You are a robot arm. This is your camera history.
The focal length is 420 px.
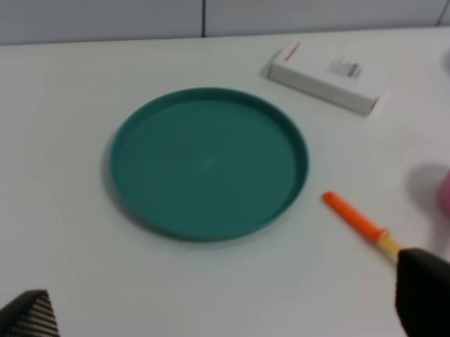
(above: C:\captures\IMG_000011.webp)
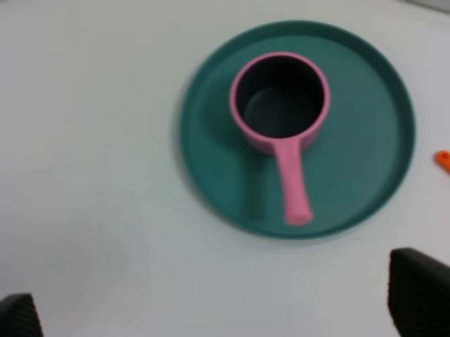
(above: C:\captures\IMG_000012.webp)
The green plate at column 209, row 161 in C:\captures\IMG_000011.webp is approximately 22.6 cm in width.
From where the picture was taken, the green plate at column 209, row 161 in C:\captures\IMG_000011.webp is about 50.5 cm away.
